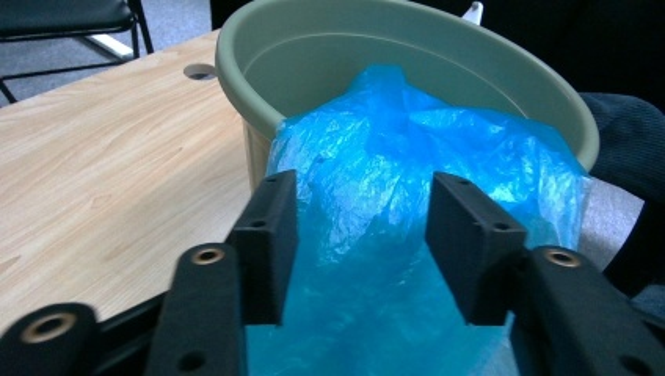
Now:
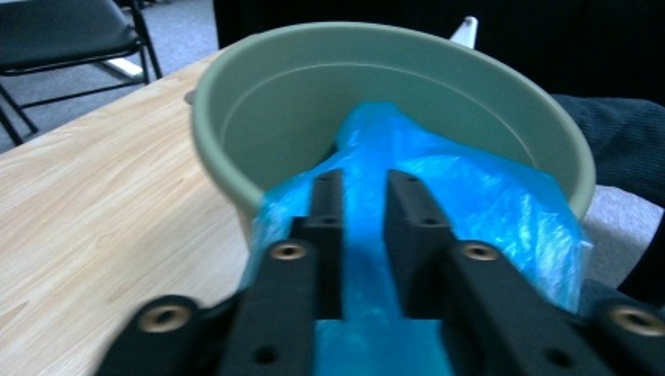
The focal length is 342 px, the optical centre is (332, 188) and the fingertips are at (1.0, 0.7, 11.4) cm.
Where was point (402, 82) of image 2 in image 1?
[409, 56]
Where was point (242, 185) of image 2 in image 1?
[266, 109]
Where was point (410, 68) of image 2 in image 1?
[418, 43]
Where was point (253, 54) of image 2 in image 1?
[267, 14]
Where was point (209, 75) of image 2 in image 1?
[230, 27]
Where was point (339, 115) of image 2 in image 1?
[343, 81]
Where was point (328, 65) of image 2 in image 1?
[337, 34]
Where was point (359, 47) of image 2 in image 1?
[369, 19]
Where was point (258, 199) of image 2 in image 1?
[277, 121]
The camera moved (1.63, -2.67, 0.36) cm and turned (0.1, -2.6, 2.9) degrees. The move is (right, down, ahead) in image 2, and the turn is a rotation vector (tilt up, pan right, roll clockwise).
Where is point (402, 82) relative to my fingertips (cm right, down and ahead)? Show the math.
Match in image 1: (409, 56)
Lens distortion: small
Without the rotation = (409, 56) rotated by (-0.1, 2.6, -2.9) degrees = (419, 51)
Shift in y = 51 - 82 = -31 px
Pixels from centre = 51 - 188 = -137 px
Depth = (focal length × move down - pixels from centre × move ahead) / shift = (342 × (-2.67) - (-137) × 0.36) / (-31) = (-913.14 - (-49.32)) / (-31) = -863.82 / (-31) = 27.9 cm
Right of the camera = (x - centre x) × depth / focal length = (402 - 332) × 27.9 / 342 = 5.7 cm
Down from the camera = (y - centre y) × depth / focal length = (82 - 188) × 27.9 / 342 = -8.6 cm
From the fingertips = (right, down, depth) - fingertips = (5.7, -8.6, 27.9) - (1.0, 0.7, 11.4) = (4.7, -9.3, 16.5) cm
Would closing now pinch that exact spot? no
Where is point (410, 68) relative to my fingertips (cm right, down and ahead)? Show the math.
Match in image 1: (418, 43)
Lens distortion: small
Without the rotation = (418, 43) rotated by (-0.1, 2.6, -2.9) degrees = (427, 37)
Shift in y = 37 - 68 = -31 px
Pixels from centre = 37 - 188 = -151 px
Depth = (focal length × move down - pixels from centre × move ahead) / shift = (342 × (-2.67) - (-151) × 0.36) / (-31) = (-913.14 - (-54.36)) / (-31) = -858.78 / (-31) = 27.7 cm
Right of the camera = (x - centre x) × depth / focal length = (410 - 332) × 27.7 / 342 = 6.3 cm
Down from the camera = (y - centre y) × depth / focal length = (68 - 188) × 27.7 / 342 = -9.7 cm
From the fingertips = (right, down, depth) - fingertips = (6.3, -9.7, 27.7) - (1.0, 0.7, 11.4) = (5.3, -10.4, 16.3) cm
Would closing now pinch that exact spot? no
